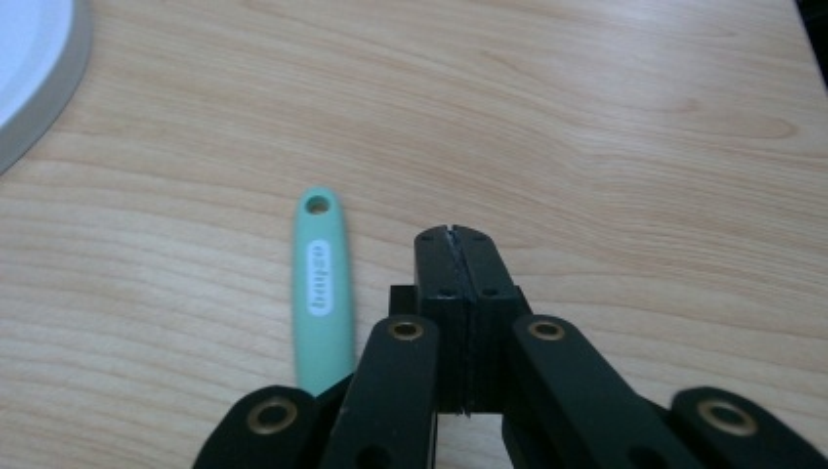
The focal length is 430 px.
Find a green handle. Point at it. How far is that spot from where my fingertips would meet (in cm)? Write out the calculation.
Where the fingertips would meet: at (446, 259), depth ≈ 11.2 cm
Green handle: at (323, 309), depth ≈ 12.1 cm
Forward = object depth − fingertip depth = 12.1 − 11.2 = 0.9 cm
Right of the fingertips ≈ -3.5 cm
Down from the fingertips ≈ 1.5 cm
Total distance = √(forward² + right² + down²) = √(0.9² + (-3.5)² + 1.5²) = 3.9 cm
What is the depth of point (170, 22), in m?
0.19
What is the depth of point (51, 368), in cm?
11.5
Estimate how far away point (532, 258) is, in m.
0.14
